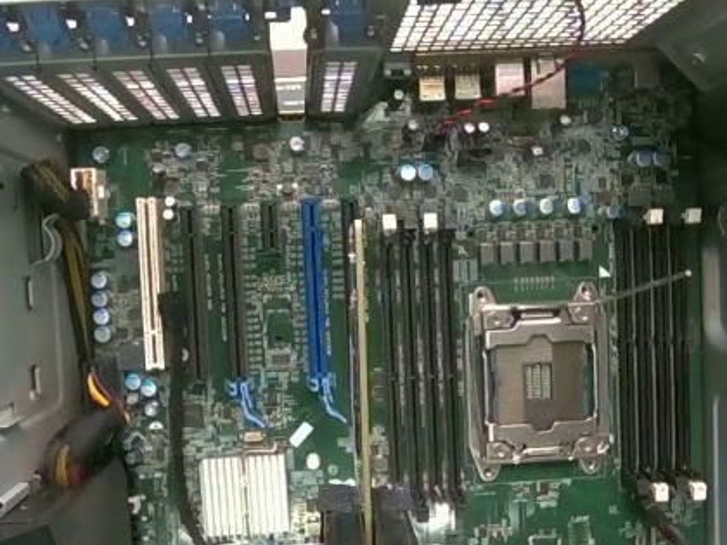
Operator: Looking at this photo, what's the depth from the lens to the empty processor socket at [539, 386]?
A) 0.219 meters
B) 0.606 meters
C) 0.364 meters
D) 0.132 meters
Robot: C
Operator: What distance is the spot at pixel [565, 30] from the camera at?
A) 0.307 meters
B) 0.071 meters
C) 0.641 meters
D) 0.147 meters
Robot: A
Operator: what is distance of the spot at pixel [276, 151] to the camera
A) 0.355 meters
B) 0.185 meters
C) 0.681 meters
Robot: A
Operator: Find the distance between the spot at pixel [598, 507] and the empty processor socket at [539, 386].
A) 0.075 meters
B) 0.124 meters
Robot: A
